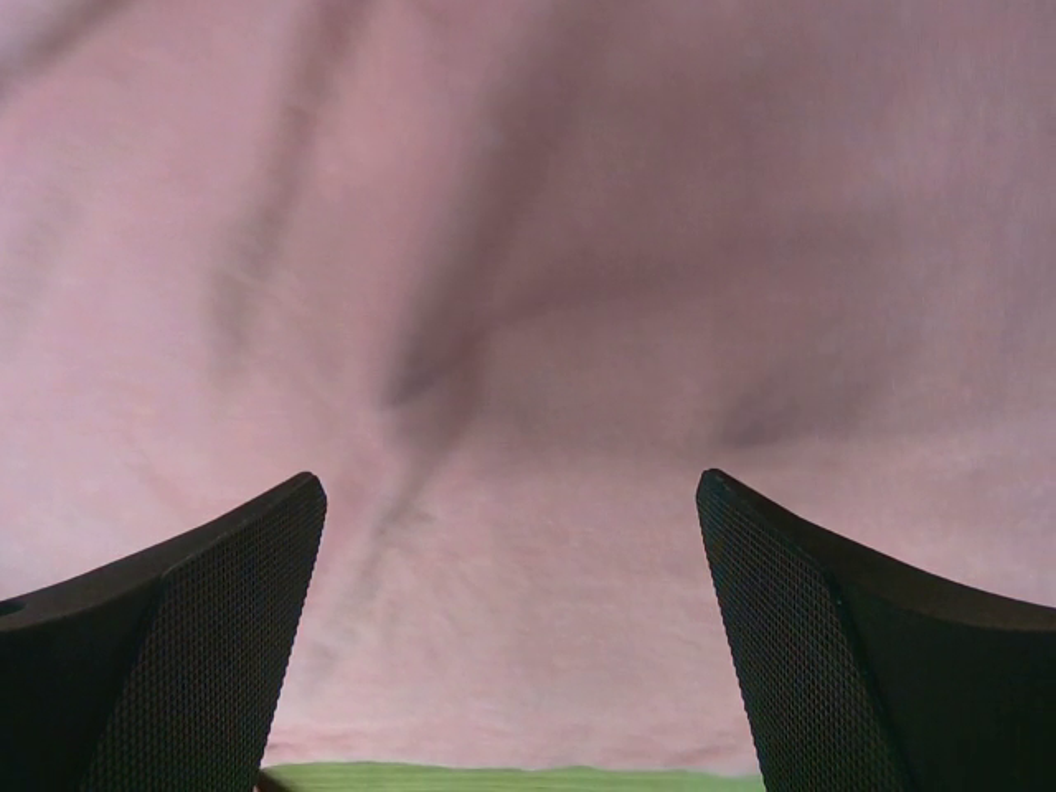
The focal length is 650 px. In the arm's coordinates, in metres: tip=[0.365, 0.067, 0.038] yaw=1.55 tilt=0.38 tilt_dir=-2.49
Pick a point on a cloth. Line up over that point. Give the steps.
Cloth: at (500, 264)
Going straight down, the gripper lands at: (532, 423)
Error right in the image ≈ -0.006 m
Error up in the image ≈ 0.044 m
Image right, in the arm's axes = (cos(yaw), sin(yaw)) = (cos(1.55), sin(1.55)) = (0.021, 1.000)
Image up, in the arm's axes = (-sin(yaw), cos(yaw)) = (-1.000, 0.021)
Move = error right × image right + error up × image up = -0.006 × (0.021, 1.000) + 0.044 × (-1.000, 0.021) = (-0.044, -0.005) m
Goal = tip + move = (0.365, 0.067) + (-0.044, -0.005) = (0.321, 0.062) m
Length of the move = √((-0.044)² + (-0.005)²) = 0.044 m
Lined up before the move (within 0.02 m)? 0.044 ≥ 0.02, so no
